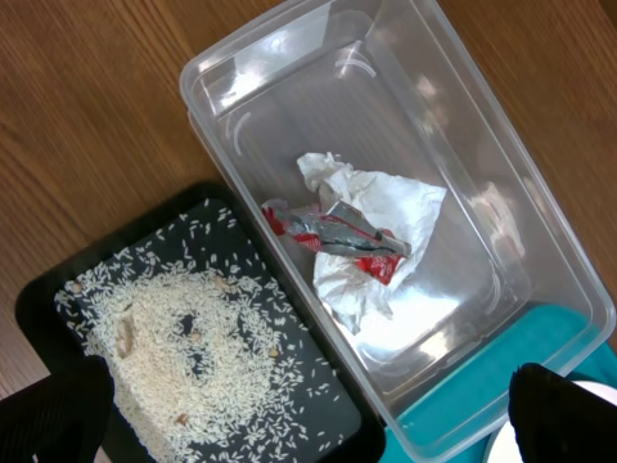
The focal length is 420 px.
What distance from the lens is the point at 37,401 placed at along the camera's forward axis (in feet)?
0.234

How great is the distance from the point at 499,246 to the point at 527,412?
33.3cm

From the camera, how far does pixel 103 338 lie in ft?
1.152

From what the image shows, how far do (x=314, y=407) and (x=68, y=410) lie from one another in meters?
0.321

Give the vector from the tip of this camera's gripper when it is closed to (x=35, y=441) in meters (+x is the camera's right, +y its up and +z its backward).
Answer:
(-0.047, -0.002, 0.024)

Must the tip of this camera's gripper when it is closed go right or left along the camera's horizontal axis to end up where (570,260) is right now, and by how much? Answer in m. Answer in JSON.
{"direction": "right", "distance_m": 0.193}

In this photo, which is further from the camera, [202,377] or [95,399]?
[202,377]

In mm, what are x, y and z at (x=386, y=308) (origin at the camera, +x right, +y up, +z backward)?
(66, -65, -354)

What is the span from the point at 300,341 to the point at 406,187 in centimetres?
16.4

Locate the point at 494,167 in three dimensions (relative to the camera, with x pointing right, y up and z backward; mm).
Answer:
(151, 52, -336)

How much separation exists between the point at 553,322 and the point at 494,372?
7.7 centimetres

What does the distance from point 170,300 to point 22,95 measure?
0.708 ft

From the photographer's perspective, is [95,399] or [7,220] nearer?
[95,399]

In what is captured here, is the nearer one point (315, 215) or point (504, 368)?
point (315, 215)

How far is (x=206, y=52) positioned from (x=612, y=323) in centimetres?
33.8

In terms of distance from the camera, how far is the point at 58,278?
0.346m

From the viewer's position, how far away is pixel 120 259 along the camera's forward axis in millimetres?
356

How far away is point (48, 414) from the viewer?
73 mm

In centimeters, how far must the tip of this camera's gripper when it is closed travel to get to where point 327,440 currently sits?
31.6

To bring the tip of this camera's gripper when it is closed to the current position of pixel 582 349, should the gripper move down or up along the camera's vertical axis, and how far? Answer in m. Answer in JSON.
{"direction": "down", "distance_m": 0.051}

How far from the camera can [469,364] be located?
1.280ft

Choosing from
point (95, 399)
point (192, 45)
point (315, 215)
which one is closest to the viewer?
point (95, 399)

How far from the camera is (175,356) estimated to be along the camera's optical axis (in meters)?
0.358

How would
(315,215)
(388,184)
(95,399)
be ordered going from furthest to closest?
(388,184)
(315,215)
(95,399)

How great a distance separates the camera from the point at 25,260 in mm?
351

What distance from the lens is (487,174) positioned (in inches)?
14.12

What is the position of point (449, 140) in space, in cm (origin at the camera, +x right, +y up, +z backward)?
(13.1, 8.4, -38.5)
